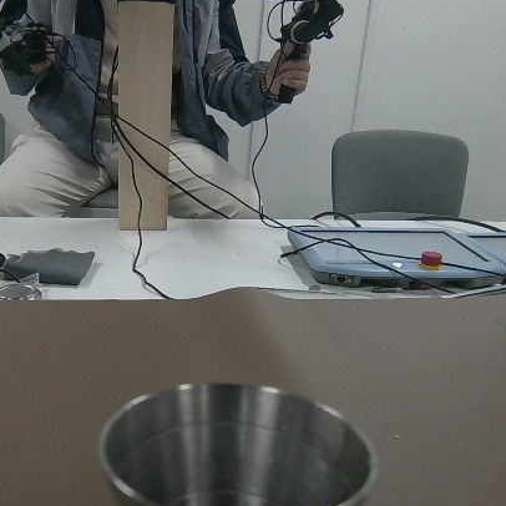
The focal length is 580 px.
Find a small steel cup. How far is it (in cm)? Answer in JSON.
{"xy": [238, 475], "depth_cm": 23.4}
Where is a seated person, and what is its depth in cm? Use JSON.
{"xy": [205, 128], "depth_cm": 146.9}
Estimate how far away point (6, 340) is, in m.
0.44
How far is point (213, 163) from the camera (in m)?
1.35
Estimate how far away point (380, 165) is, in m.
1.73
